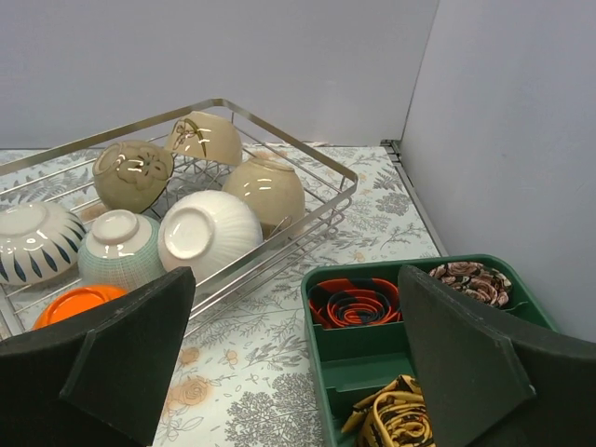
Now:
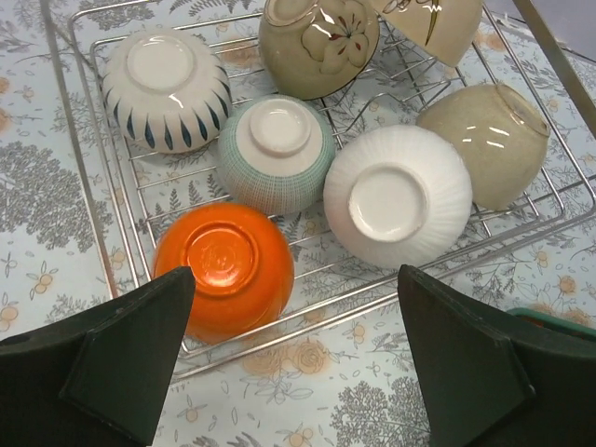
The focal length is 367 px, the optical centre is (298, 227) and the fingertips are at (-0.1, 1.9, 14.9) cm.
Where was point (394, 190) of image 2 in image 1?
[190, 223]
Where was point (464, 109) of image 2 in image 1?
[235, 175]
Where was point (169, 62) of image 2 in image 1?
[26, 217]
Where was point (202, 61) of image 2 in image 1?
[54, 211]
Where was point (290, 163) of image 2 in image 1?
[128, 245]
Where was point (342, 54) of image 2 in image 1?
[147, 175]
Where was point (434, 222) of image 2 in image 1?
[222, 231]
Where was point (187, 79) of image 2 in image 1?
[42, 221]
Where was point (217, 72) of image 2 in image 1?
[68, 215]
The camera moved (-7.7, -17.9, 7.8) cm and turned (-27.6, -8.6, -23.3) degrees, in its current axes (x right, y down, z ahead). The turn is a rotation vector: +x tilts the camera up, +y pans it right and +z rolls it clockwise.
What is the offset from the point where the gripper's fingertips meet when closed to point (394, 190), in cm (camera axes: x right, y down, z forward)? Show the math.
Same point in image 1: (190, 223)
Lens distortion: small
With the camera's turn undone = (190, 223) rotated by (27.6, 8.6, 23.3) degrees = (286, -1)
Parallax in y = -1 - 190 = -191 px
Pixels from centre = -1 - 227 = -228 px
Depth = (focal length × move down - pixels from centre × move ahead) / parallax = (367 × (-17.9) - (-228) × 7.8) / (-191) = (-6569.3 - (-1778.4)) / (-191) = -4790.9 / (-191) = 25.1 cm
Right of the camera = (x - centre x) × depth / focal length = (394 - 298) × 25.1 / 367 = 6.6 cm
Down from the camera = (y - centre y) × depth / focal length = (190 - 227) × 25.1 / 367 = -2.5 cm
Offset = (right, down, depth) - fingertips = (6.6, -2.5, 25.1) - (-0.1, 1.9, 14.9) = (6.7, -4.4, 10.2) cm
Would closing now pinch that exact spot? no
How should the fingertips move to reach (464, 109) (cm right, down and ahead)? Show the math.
Same point in image 1: (235, 175)
Lens distortion: small
With the camera's turn undone = (235, 175) rotated by (27.6, 8.6, 23.3) degrees = (355, -45)
Parallax in y = -45 - 109 = -154 px
Pixels from centre = -45 - 227 = -272 px
Depth = (focal length × move down - pixels from centre × move ahead) / parallax = (367 × (-17.9) - (-272) × 7.8) / (-154) = (-6569.3 - (-2121.6)) / (-154) = -4447.7 / (-154) = 28.9 cm
Right of the camera ≈ 13.2 cm
Down from the camera ≈ -9.4 cm
Offset = (right, down, depth) - fingertips = (13.2, -9.4, 28.9) - (-0.1, 1.9, 14.9) = (13.3, -11.3, 14.0) cm
Would closing now pinch that exact spot? no
